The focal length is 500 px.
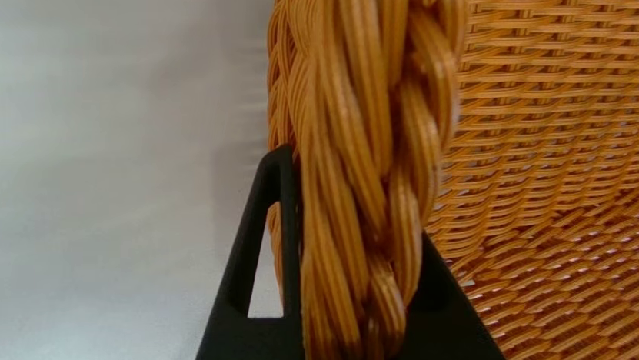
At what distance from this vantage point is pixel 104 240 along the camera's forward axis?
15.5 cm

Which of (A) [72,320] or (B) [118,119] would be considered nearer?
(B) [118,119]

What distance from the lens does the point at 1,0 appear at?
11.2 cm

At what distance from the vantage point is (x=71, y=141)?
135mm

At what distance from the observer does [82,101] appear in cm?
13.2

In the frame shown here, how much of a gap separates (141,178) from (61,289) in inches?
1.80

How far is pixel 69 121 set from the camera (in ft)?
0.434

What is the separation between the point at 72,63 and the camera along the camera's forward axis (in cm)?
12.6

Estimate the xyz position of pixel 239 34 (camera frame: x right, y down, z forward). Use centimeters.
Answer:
(-2.4, -4.3, 14.7)

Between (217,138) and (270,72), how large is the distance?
0.027 m

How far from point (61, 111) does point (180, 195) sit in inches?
1.83

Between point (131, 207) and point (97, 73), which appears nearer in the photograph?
point (97, 73)

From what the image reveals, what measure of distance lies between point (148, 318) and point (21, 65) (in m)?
0.100

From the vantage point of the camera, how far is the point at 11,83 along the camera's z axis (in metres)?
0.120

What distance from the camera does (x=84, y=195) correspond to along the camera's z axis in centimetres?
14.4

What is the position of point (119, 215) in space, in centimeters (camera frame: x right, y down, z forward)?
(-6.4, 1.1, 15.3)

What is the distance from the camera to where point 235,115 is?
0.159 meters

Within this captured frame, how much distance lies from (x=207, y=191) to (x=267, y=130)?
0.029 meters

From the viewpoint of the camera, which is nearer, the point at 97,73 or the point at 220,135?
the point at 97,73

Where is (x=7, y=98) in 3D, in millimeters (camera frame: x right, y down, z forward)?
(-80, -21, 121)

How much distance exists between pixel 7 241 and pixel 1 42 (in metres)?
0.058
